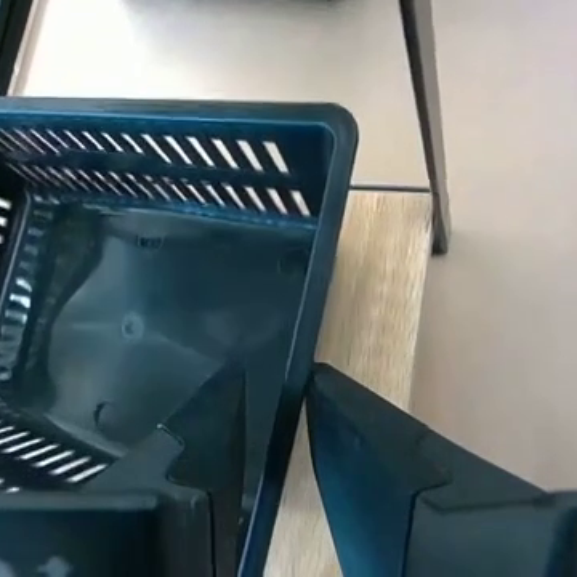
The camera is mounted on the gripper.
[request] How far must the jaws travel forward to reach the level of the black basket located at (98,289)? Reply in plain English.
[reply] Looks like 0.076 m.
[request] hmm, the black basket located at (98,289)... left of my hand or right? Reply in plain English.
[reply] Left, no doubt.
